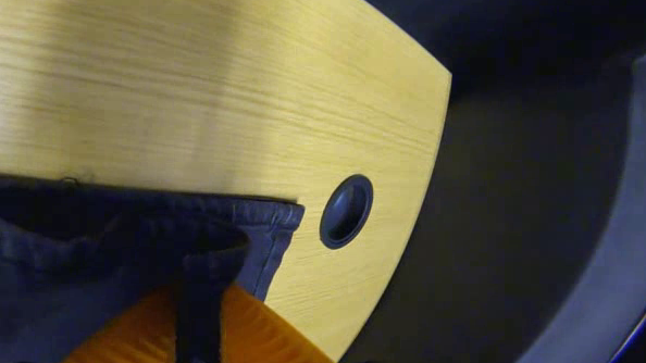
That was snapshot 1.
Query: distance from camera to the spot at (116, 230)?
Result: 0.138 metres
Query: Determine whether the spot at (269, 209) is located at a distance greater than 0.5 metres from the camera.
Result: No
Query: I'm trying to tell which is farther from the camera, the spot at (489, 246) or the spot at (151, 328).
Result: The spot at (489, 246)
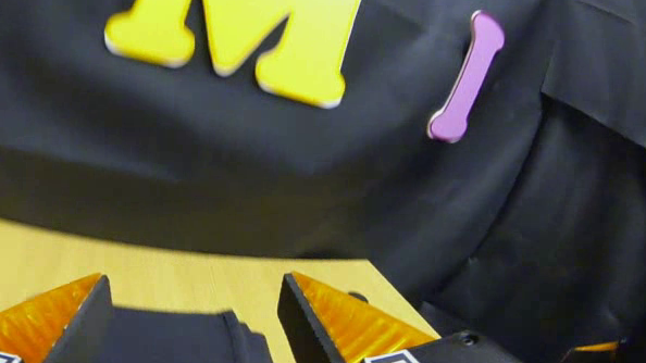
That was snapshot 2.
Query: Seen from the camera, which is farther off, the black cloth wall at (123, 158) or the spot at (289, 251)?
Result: The spot at (289, 251)
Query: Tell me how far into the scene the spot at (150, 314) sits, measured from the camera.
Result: 0.391 metres
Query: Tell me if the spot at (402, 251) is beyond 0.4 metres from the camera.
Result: Yes
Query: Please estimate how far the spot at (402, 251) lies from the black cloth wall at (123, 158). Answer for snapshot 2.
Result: 0.661 metres
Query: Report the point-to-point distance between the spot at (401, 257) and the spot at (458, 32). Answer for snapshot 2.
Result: 0.570 metres
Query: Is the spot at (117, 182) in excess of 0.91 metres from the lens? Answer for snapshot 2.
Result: No
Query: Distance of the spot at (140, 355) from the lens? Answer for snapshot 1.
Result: 0.083 metres
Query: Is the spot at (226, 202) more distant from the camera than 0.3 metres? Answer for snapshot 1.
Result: No
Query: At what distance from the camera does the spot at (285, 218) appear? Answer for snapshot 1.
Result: 0.239 metres
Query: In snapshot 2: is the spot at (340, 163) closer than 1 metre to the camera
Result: Yes
